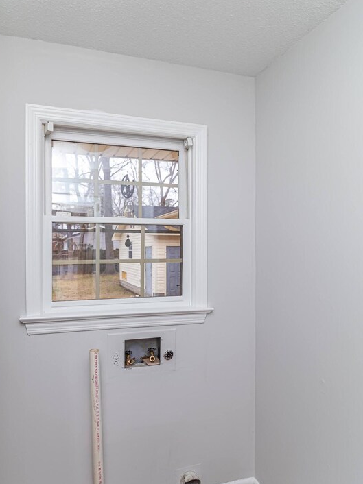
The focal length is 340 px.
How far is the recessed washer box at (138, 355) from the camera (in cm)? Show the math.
Opposite edges: (108, 353), (176, 348)
Physical span ≈ 38.8 cm
Apparent span = √((176 - 108)² + (353 - 348)²) = 68 px
Depth = focal length × physical span / apparent span = 340 × 38.8 / 68 = 194.0 cm
